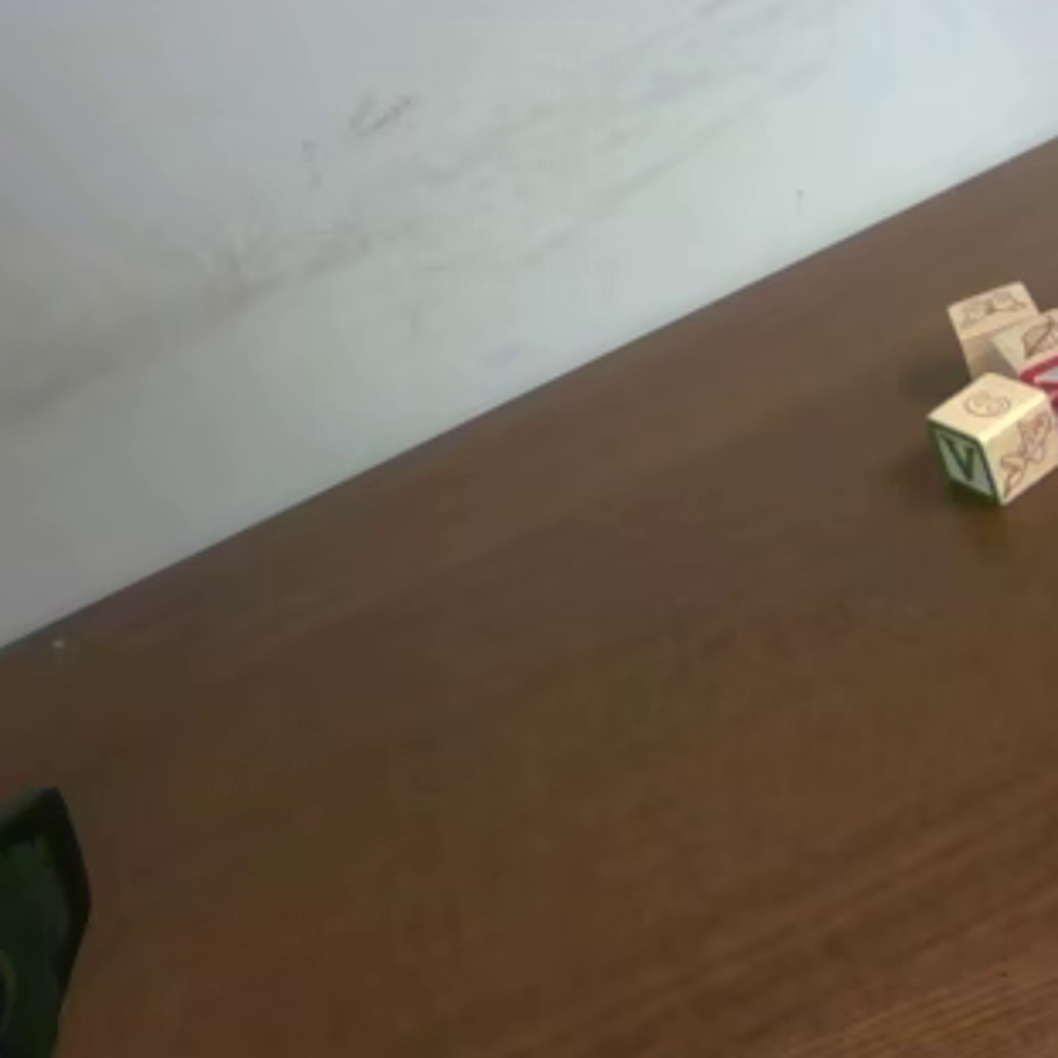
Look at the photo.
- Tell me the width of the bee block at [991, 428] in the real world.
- roughly 4.1 cm
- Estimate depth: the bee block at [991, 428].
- roughly 36.9 cm
